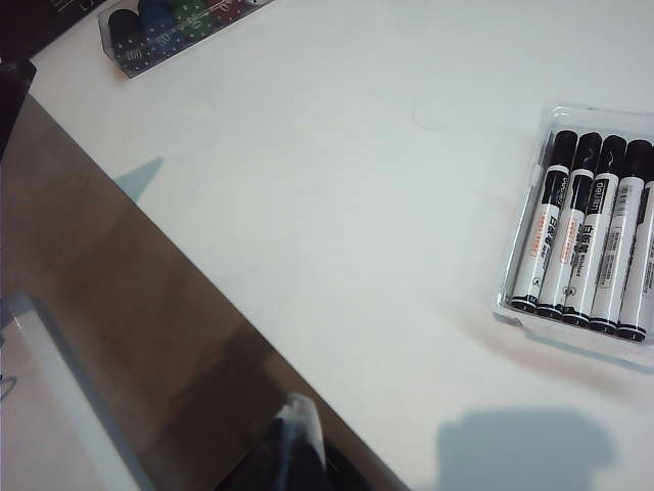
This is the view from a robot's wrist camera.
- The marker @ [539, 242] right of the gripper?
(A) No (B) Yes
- (B) Yes
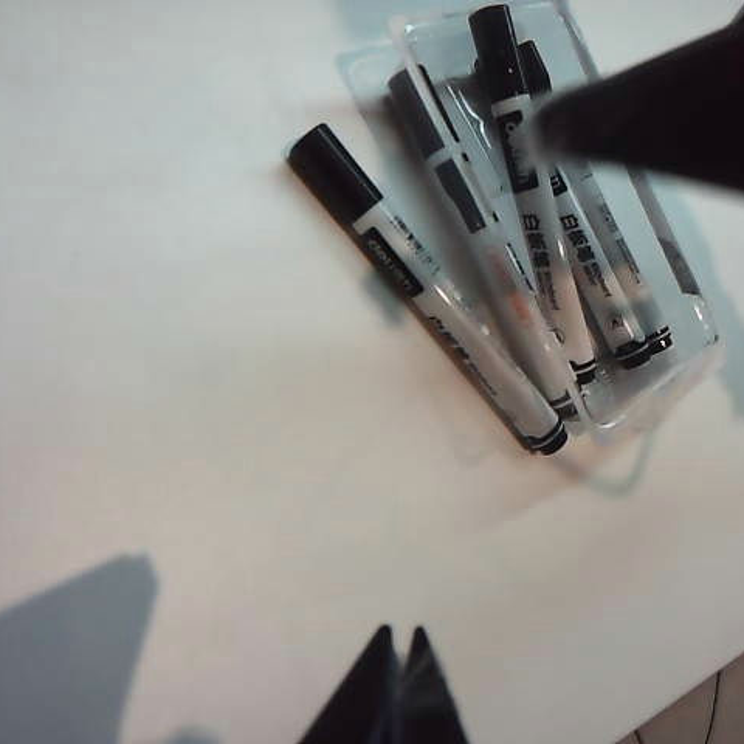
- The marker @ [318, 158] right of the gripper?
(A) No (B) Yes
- (A) No
